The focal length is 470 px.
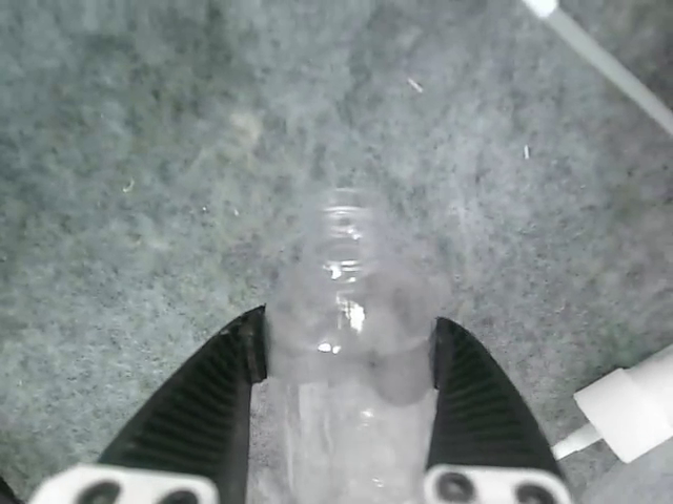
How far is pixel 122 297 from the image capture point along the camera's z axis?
0.14 metres

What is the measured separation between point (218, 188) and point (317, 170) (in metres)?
0.03

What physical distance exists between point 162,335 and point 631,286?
140 mm

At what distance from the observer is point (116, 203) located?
0.13 meters

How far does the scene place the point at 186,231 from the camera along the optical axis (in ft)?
0.43

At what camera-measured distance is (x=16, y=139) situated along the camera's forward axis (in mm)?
119

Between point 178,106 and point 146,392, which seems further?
point 146,392

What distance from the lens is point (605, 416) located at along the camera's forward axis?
0.467 ft

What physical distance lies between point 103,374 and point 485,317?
0.401 feet

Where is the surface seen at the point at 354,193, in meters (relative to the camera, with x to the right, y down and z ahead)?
(0.002, -0.016, 0.125)

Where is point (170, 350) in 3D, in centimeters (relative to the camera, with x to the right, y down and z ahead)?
(-5.5, 3.0, 14.8)

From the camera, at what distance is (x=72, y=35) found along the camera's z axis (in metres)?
0.11

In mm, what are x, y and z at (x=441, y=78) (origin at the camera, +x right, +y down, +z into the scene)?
(22, -42, 113)

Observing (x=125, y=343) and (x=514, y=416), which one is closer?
(x=514, y=416)

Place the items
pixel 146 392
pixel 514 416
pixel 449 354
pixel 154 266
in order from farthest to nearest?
pixel 146 392
pixel 154 266
pixel 449 354
pixel 514 416

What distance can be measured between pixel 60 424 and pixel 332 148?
0.449 ft

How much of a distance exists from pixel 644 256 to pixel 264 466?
141 mm

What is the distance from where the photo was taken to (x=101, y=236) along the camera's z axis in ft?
0.43

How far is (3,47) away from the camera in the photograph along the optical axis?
110 millimetres

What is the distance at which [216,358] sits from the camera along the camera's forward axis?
109 millimetres

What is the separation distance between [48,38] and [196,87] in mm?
35

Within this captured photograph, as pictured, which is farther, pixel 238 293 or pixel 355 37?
pixel 238 293

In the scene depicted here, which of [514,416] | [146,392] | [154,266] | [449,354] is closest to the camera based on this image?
[514,416]
